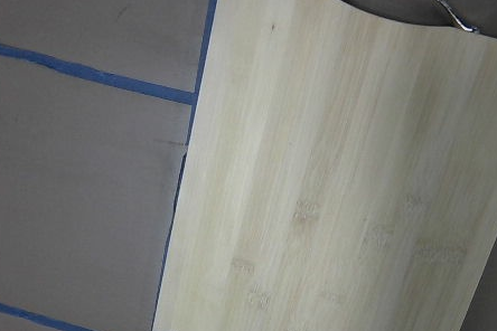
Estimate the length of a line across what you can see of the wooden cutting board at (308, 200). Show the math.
True size ~ 24.1 cm
Edge pixels: (185, 169), (491, 247)
Size in the image = sqrt((491 - 185)**2 + (247 - 169)**2) = 316 px
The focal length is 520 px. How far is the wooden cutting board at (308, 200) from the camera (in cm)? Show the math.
Depth = focal length * true size / size in the image = 520 * 24.1 / 316 = 39.7 cm
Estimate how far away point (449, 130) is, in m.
0.37
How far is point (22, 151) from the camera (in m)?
0.43
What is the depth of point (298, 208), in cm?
40.0
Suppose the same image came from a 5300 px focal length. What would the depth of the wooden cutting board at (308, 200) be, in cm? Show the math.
Depth = focal length * true size / size in the image = 5300 * 24.1 / 316 = 404.2 cm
